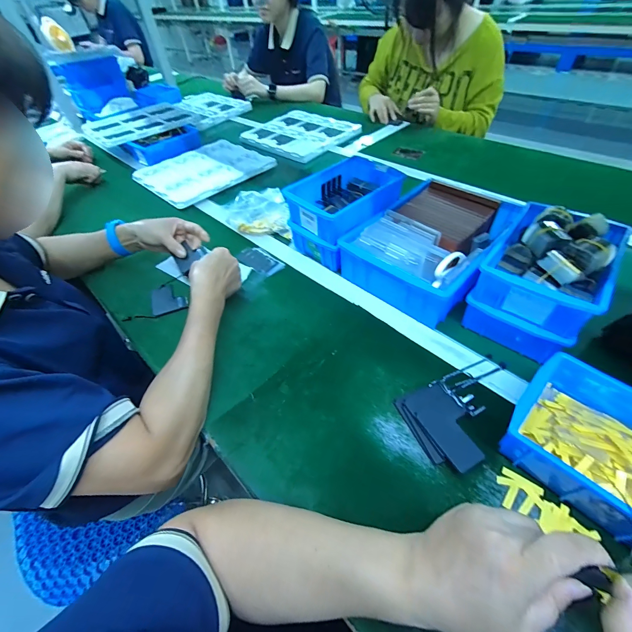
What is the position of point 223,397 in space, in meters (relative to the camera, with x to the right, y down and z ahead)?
(-0.126, 0.111, 0.418)

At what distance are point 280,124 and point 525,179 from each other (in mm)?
875

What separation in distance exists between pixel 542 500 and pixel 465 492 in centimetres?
7.5

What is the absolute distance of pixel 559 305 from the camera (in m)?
0.361

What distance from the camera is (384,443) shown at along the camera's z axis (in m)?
0.371

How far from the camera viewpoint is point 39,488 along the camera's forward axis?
0.878 feet

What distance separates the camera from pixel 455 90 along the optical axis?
106.0 cm

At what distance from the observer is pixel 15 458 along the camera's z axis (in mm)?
264

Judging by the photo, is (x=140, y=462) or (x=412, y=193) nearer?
(x=140, y=462)

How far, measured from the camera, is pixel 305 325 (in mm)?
506

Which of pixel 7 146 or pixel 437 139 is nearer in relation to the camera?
pixel 7 146

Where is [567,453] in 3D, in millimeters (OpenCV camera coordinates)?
(266, 145, 325)

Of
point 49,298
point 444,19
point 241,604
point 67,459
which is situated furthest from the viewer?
point 444,19

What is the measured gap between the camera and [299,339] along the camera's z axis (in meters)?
0.482

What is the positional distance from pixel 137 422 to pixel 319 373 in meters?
0.225

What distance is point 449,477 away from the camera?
342mm

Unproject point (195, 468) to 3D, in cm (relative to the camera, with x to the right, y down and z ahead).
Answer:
(-25.0, 31.8, 64.0)

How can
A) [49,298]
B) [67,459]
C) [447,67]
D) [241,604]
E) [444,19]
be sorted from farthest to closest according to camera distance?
1. [447,67]
2. [444,19]
3. [49,298]
4. [67,459]
5. [241,604]

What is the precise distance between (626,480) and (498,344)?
0.621ft

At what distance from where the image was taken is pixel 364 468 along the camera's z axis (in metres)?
0.354

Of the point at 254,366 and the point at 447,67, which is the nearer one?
the point at 254,366

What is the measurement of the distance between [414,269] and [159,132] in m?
1.029

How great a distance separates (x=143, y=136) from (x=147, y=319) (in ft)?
2.696
